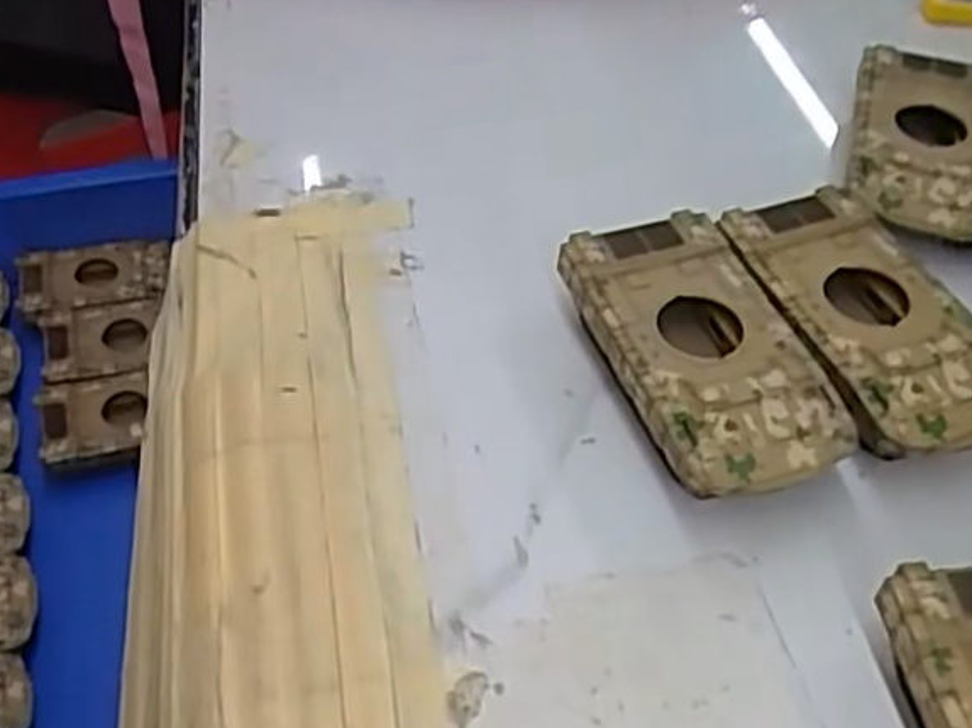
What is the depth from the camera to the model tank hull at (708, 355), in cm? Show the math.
Edges: (632, 226), (786, 486)
Physical size across the view ≈ 8.9 cm
Size in pixels = √((786 − 632)² + (486 − 226)²) = 302 px
Focal length ≈ 1100 px
Depth = focal length × physical size / size in pixels = 1100 × 8.9 / 302 = 32.4 cm
